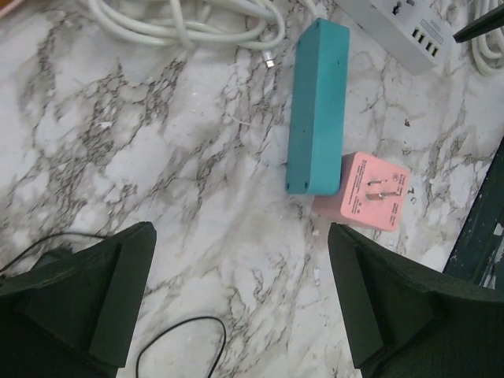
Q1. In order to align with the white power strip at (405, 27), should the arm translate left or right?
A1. right

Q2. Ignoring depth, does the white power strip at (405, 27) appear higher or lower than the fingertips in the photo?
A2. higher

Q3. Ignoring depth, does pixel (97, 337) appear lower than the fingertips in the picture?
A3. yes

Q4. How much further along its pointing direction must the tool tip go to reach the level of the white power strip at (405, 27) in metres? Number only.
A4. 0.258

